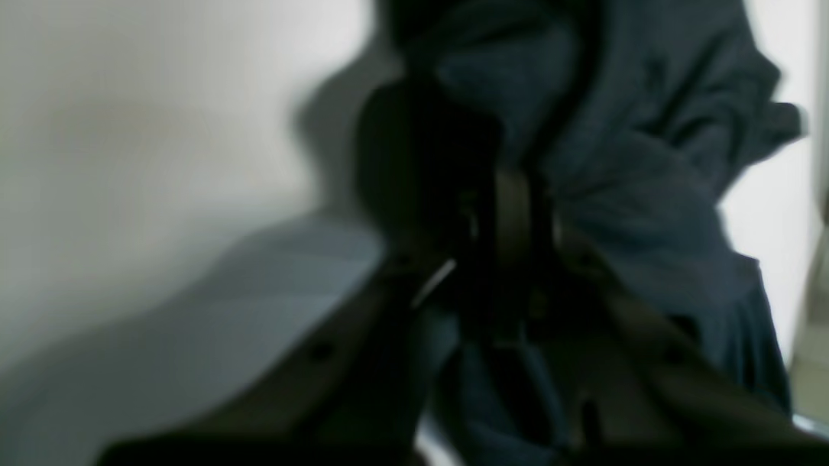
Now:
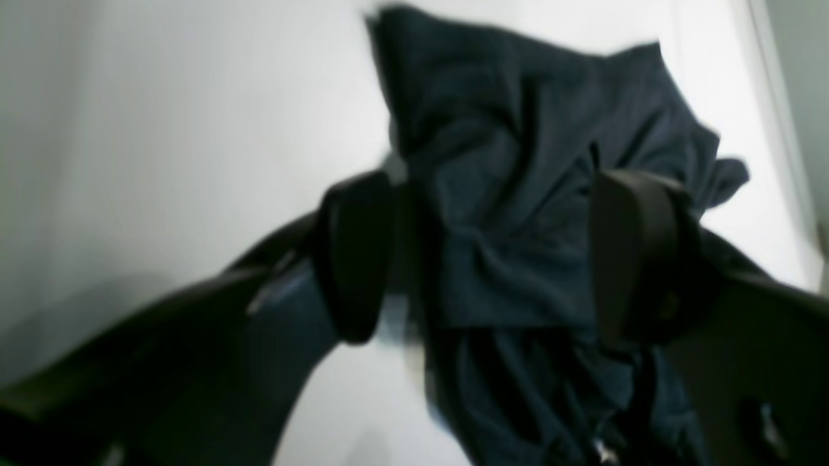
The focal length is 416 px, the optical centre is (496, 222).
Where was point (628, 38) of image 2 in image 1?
out of view
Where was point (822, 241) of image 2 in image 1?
[827, 206]
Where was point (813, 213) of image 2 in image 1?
[828, 175]
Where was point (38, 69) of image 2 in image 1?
out of view
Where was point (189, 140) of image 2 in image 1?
out of view
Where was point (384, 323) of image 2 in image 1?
hidden
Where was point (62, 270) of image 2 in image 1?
out of view
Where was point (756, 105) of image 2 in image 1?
[810, 44]
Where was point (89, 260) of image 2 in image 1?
out of view
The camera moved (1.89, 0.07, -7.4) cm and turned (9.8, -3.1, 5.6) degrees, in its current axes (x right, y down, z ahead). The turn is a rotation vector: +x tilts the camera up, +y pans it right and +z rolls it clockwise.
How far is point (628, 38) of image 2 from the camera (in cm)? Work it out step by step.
Match in image 1: out of view, so can't triangulate
Estimated depth ≈ 34.7 cm
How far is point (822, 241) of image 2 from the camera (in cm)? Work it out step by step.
Match in image 1: (827, 206)
Lens distortion: small
With the camera's turn undone = (827, 206) rotated by (-9.8, 3.1, -5.6) degrees = (866, 243)
Shift in x = 866 - 822 = 44 px
Pixels from centre = 866 - 496 = 370 px
Depth = (focal length · move right - pixels from centre · move ahead) / shift = (416 · 1.89 - 370 · (-7.4)) / 44 = (786.24 - (-2738)) / 44 = 3524.24 / 44 = 80.1 cm
